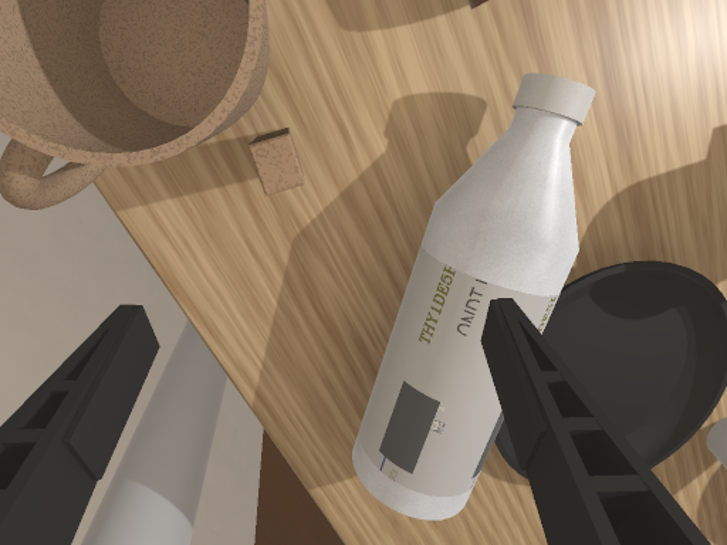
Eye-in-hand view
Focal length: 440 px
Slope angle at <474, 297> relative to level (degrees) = 30
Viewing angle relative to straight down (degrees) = 22
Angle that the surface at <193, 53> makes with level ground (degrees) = 0
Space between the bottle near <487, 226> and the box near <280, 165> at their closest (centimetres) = 6.1
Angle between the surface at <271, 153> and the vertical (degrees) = 90
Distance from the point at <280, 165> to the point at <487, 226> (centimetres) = 8.4
